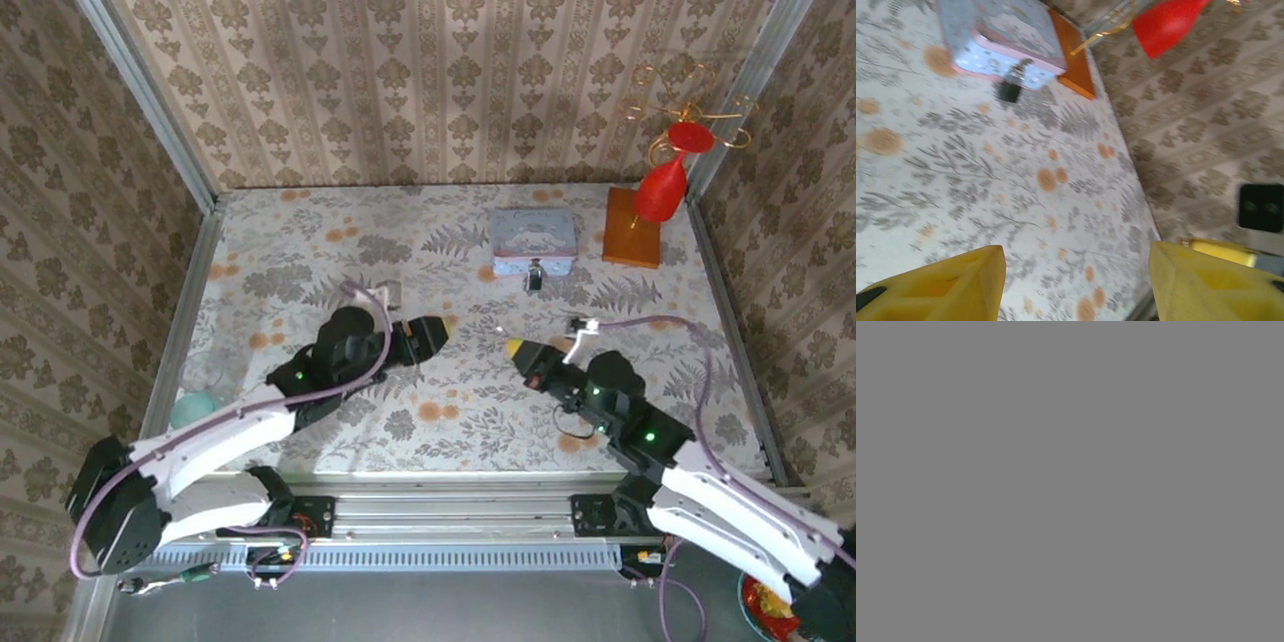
[request] how far is the hand from the padlock near (1010, 87) at the finger tips
[reply] 35.2 centimeters
